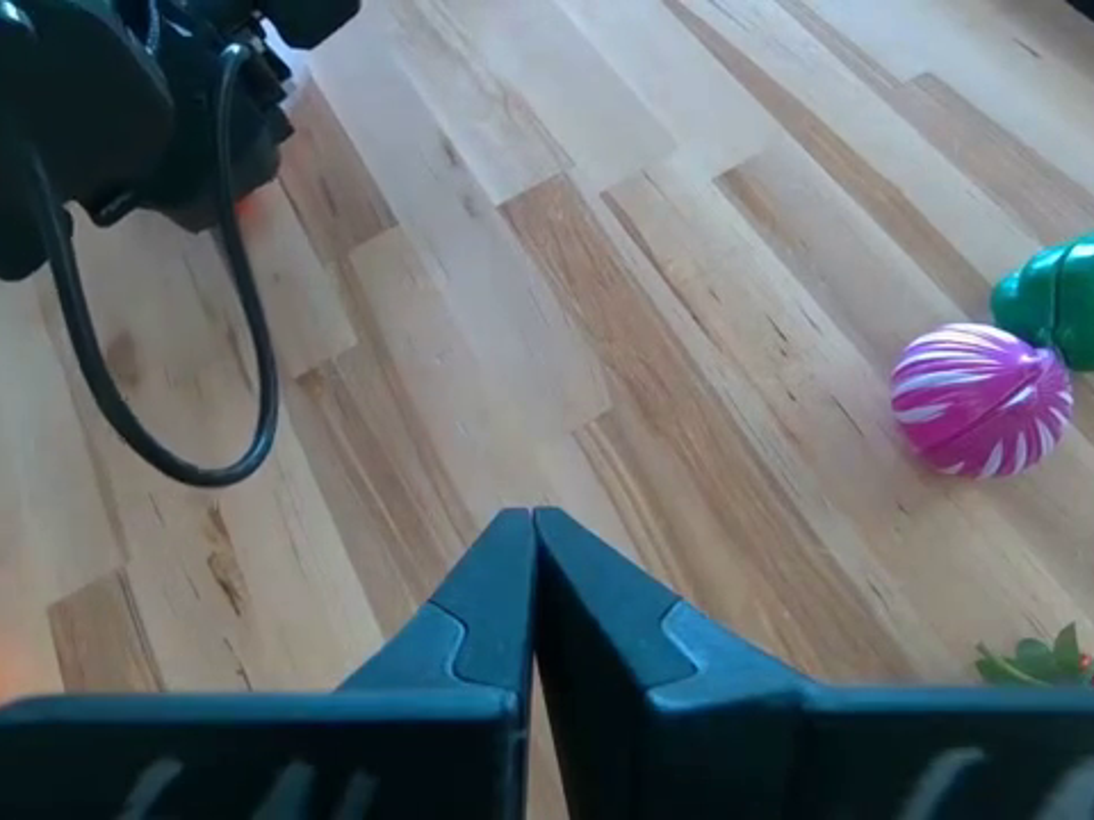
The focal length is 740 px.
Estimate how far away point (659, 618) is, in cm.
7.1
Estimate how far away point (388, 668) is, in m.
0.062
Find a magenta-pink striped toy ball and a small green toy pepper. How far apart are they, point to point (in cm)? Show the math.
Magenta-pink striped toy ball: at (978, 386), depth ≈ 24.5 cm
Small green toy pepper: at (1079, 304), depth ≈ 25.2 cm
Difference across the image ≈ 4.9 cm
Depth difference = 25.2 - 24.5 = 0.7 cm
Total distance = √(difference across the image² + depth difference²) = √(4.9² + 0.7²) = 4.9 cm
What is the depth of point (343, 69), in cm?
40.9
